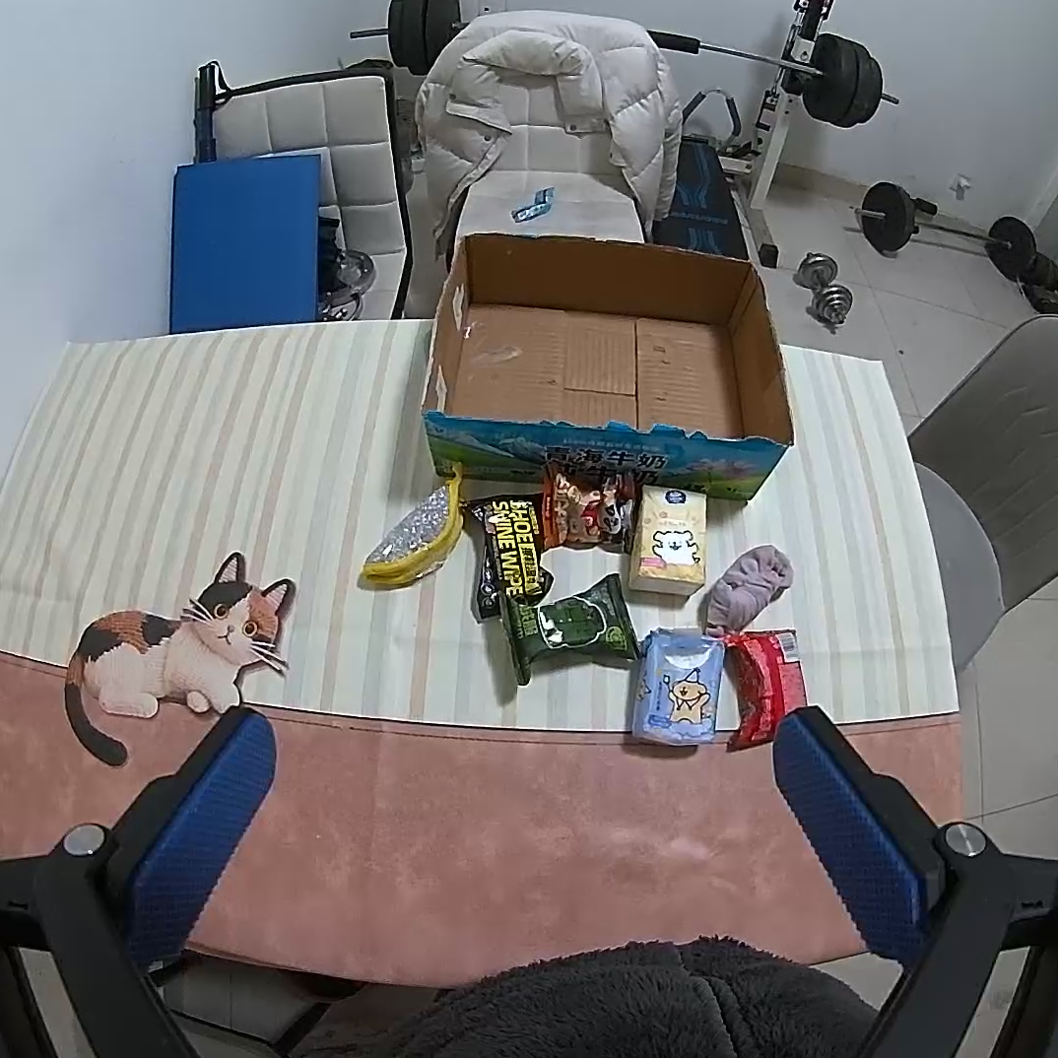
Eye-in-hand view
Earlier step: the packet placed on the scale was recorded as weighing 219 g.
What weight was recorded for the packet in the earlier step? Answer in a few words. 219 g
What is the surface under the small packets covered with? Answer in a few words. A striped tablecloth
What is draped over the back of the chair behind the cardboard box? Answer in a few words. A white puffer jacket
Figure out the length of the cream tissue pack at (667,544). [cm] 9.3 centimetres
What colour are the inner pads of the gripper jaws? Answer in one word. Blue
